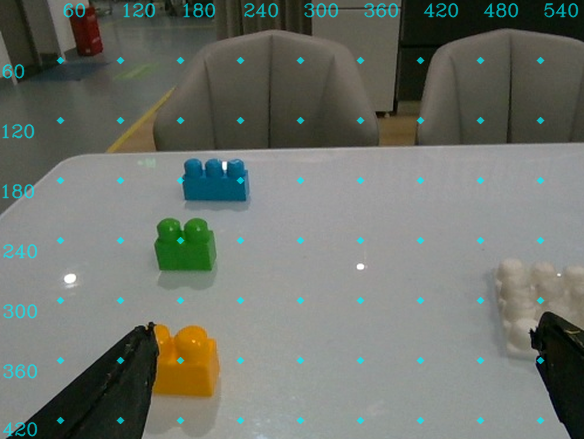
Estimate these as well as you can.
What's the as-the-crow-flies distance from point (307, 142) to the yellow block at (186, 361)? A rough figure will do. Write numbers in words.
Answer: Seven hundred forty-four millimetres.
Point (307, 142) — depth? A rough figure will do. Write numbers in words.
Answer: One thousand fifty-two millimetres.
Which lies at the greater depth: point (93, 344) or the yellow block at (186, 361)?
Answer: Point (93, 344).
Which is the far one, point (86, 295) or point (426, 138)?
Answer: Point (426, 138).
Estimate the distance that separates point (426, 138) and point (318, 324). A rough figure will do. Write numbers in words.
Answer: Six hundred four millimetres.
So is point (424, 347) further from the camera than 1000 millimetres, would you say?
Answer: No.
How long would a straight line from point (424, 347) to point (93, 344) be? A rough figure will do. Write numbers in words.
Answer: Three hundred twenty millimetres.
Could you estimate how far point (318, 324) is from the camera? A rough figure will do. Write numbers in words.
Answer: Four hundred seventy millimetres.
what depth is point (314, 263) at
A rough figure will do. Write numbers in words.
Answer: Five hundred sixty-three millimetres.
